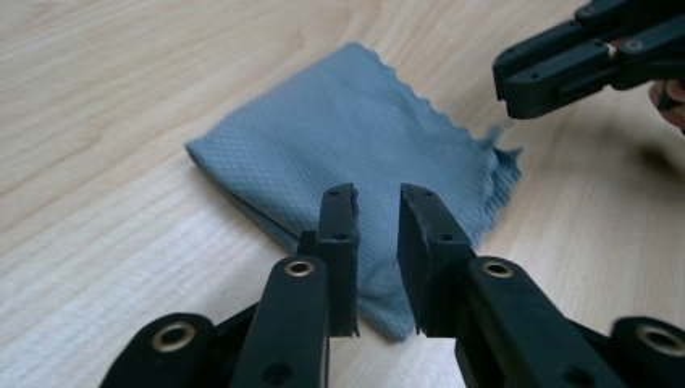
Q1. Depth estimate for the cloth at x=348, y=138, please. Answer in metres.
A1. 0.177 metres

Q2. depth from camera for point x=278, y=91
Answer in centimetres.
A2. 18.0 centimetres

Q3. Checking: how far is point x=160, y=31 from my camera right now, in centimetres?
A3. 19.7 centimetres

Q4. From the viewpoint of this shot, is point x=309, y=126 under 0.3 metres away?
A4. yes

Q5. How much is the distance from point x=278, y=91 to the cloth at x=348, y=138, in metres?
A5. 0.043 metres

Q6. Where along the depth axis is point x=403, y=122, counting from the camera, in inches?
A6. 7.5 inches

